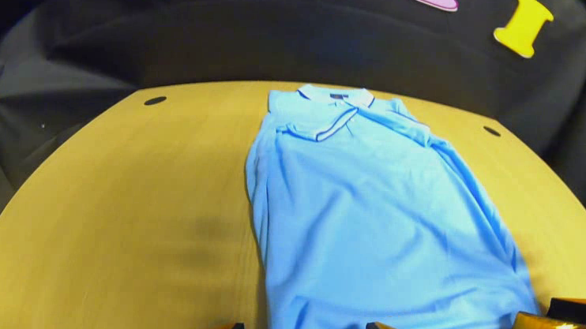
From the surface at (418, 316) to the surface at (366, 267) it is 2.4 inches.
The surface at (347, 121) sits 16.0 inches from the camera.
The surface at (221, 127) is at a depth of 15.2 inches.
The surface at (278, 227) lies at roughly 8.0 inches from the camera.
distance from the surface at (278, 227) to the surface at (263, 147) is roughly 5.4 inches
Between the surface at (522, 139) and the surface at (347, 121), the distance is 29.3 inches.
